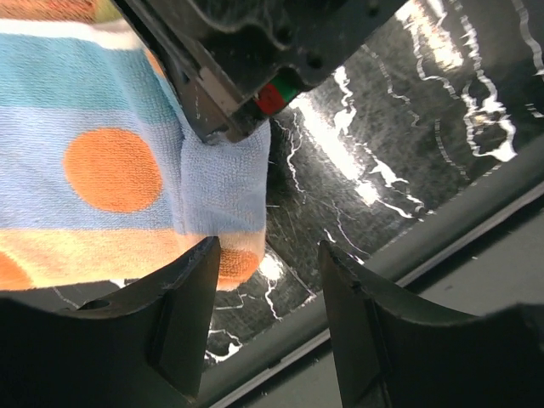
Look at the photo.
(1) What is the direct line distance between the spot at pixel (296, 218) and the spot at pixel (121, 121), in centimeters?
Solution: approx. 10.4 cm
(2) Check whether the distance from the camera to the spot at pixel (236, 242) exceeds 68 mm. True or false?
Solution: true
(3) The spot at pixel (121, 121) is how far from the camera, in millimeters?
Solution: approx. 154 mm
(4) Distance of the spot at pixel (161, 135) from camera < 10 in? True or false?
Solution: true
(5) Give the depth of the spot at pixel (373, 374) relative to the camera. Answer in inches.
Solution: approx. 2.9 in
